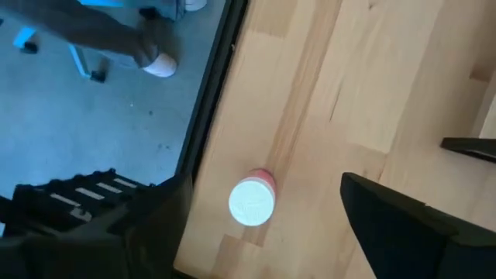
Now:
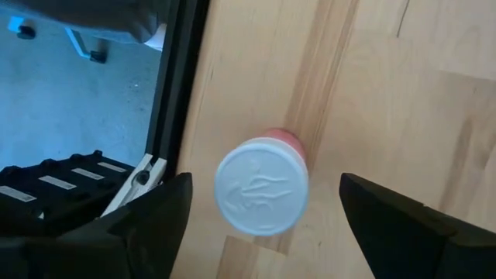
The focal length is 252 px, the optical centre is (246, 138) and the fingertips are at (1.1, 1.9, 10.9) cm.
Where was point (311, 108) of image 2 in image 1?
[282, 157]
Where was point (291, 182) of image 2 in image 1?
[267, 201]
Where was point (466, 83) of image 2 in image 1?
[364, 150]
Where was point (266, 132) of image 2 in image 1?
[254, 171]
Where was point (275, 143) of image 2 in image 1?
[260, 181]
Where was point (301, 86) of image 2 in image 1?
[277, 140]
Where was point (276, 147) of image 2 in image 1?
[261, 184]
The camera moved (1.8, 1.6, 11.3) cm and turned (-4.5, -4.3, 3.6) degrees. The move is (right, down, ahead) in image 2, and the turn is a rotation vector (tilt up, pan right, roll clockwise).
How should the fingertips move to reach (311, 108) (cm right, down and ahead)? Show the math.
In image 1: (282, 157)
Lens distortion: small
With the camera's turn undone = (282, 157) rotated by (4.5, 4.3, -3.6) degrees = (302, 134)
Parallax in y = 134 - 108 = 26 px
Pixels from centre = 134 - 138 = -4 px
Depth = (focal length * move down - pixels from centre * move ahead) / parallax = (252 * 1.6 - (-4) * 11.3) / 26 = (403.2 - (-45.2)) / 26 = 448.4 / 26 = 17.2 cm
Right of the camera = (x - centre x) * depth / focal length = (311 - 246) * 17.2 / 252 = 4.4 cm
Down from the camera = (y - centre y) * depth / focal length = (108 - 138) * 17.2 / 252 = -2.0 cm
From the fingertips = (right, down, depth) - fingertips = (4.4, -2.0, 17.2) - (1.1, 1.9, 10.9) = (3.3, -3.9, 6.3) cm
Would the fingertips close on that exact spot? no
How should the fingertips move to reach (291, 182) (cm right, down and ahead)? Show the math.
In image 1: (267, 201)
Lens distortion: small
With the camera's turn undone = (267, 201) rotated by (4.5, 4.3, -3.6) degrees = (289, 179)
Parallax in y = 179 - 182 = -3 px, too small to triangulate
Depth ~ 9.7 cm
Right of the camera = (x - centre x) * depth / focal length = (291 - 246) * 9.7 / 252 = 1.7 cm
Down from the camera = (y - centre y) * depth / focal length = (182 - 138) * 9.7 / 252 = 1.7 cm
From the fingertips = (right, down, depth) - fingertips = (1.7, 1.7, 9.7) - (1.1, 1.9, 10.9) = (0.6, -0.2, -1.2) cm
Would the fingertips close on that exact spot? yes
